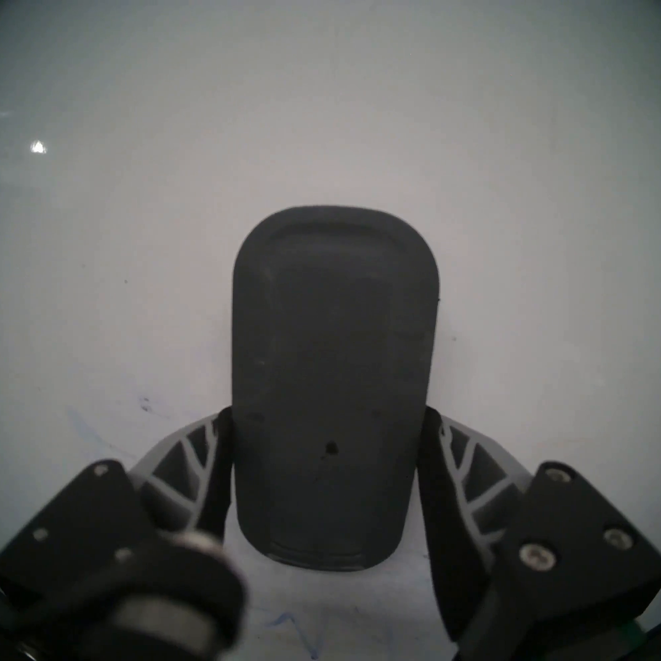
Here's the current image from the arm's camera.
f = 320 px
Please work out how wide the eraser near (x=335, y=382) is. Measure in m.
0.058 metres
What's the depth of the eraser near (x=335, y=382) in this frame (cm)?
9.1 centimetres
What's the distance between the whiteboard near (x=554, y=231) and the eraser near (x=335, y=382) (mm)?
87 millimetres
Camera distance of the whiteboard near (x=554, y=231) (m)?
0.099 metres
